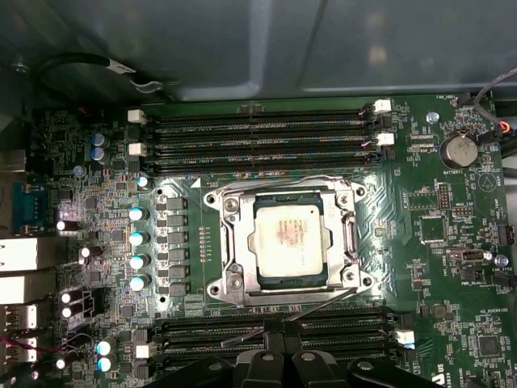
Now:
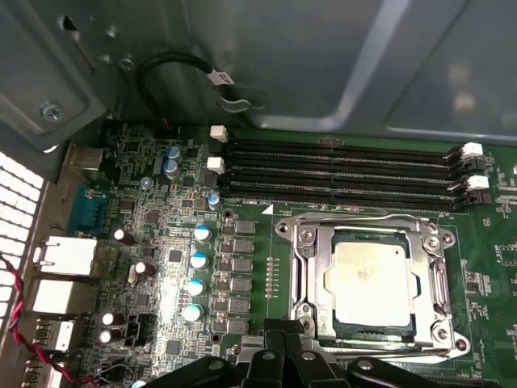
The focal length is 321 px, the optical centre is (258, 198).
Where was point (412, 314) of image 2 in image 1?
[325, 263]
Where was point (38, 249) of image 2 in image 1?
out of view
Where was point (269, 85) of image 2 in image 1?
[173, 66]
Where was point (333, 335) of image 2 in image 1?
[258, 287]
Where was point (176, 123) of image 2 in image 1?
[99, 104]
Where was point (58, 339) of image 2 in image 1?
[27, 320]
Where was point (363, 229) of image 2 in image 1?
[282, 193]
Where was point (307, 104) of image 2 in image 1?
[219, 77]
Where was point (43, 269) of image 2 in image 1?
out of view
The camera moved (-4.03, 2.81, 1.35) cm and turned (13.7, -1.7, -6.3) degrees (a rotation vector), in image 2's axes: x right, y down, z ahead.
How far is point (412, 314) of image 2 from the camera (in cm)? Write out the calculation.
Match in image 1: (325, 263)
Lens distortion: small
With the camera's turn undone = (325, 263) rotated by (-13.7, 1.7, 6.3) degrees = (329, 358)
Shift in x = 329 - 412 = -83 px
Pixels from centre = 329 - 258 = 71 px
Depth = (focal length * move right - pixels from centre * move ahead) / shift = (321 * (-4.03) - 71 * 1.35) / (-83) = (-1293.63 - 95.85) / (-83) = -1389.48 / (-83) = 16.7 cm
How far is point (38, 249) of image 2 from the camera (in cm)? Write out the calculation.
Match in image 1: out of view, so can't triangulate
Depth by eye ≈ 14.5 cm
